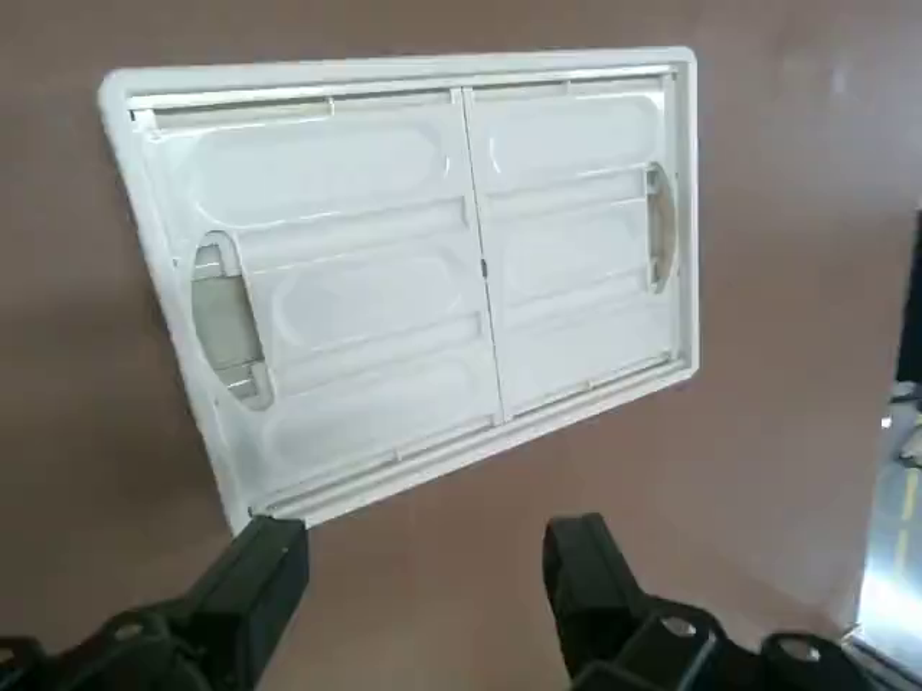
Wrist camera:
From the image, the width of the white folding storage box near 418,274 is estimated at 28.1 centimetres.
